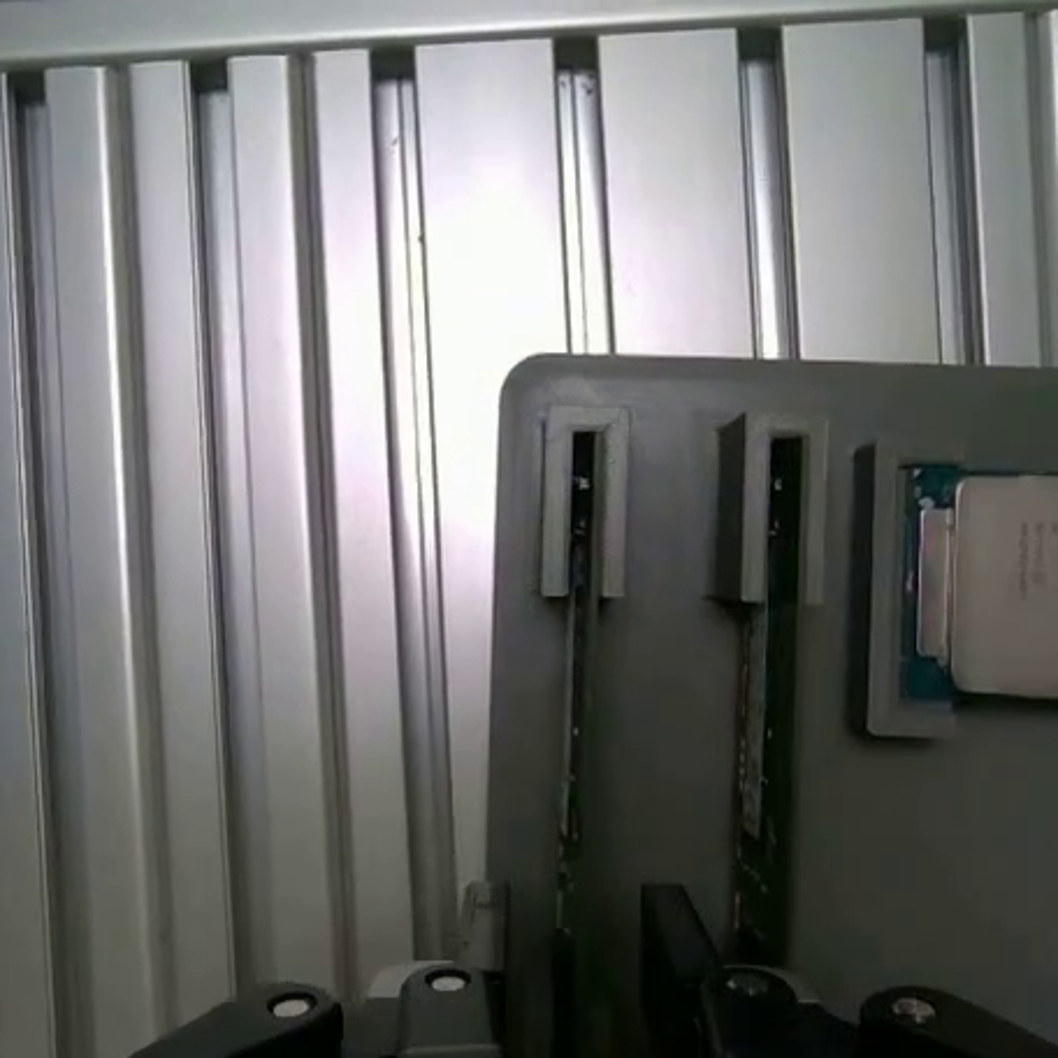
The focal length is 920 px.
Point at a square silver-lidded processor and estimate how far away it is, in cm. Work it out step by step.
Position in the image: (1052, 551)
Edge pixels: (1048, 697), (1053, 477)
Size in the image = sqrt((1053 - 1048)^2 + (697 - 477)^2) = 220 px
True size: about 4.2 cm
Depth = focal length * true size / size in the image = 920 * 4.2 / 220 = 17.6 cm
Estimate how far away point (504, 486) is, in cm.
19.1
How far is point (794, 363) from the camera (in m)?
0.189
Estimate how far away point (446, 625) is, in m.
0.196
